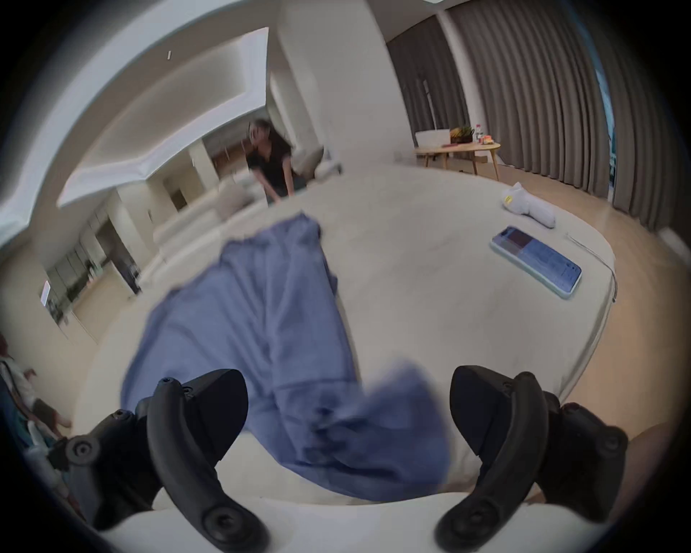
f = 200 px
Estimate the camera's range to the spot at pixel 266,176.
A. 5 feet
B. 9 feet
C. 24 feet
D. 14 feet
Answer: A
Estimate the camera's range to the spot at pixel 349,150.
A. 10 feet
B. 5 feet
Answer: B
Estimate the camera's range to the spot at pixel 398,139.
A. 6 feet
B. 12 feet
C. 18 feet
D. 8 feet
Answer: A
Estimate the camera's range to the spot at pixel 382,124.
A. 2 feet
B. 1 foot
C. 5 feet
D. 3 feet
Answer: C
